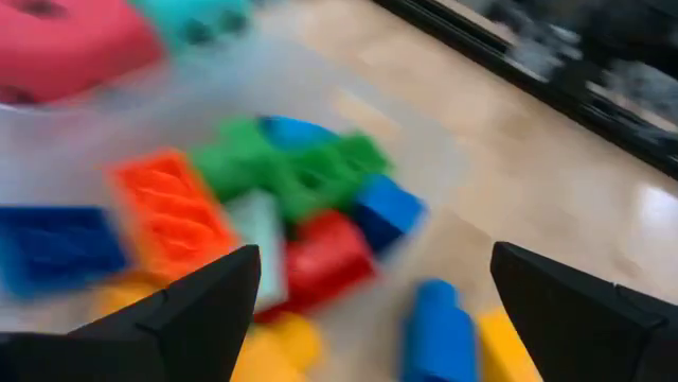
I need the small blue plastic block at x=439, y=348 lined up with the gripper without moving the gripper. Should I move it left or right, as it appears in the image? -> left
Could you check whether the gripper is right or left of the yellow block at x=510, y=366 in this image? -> left
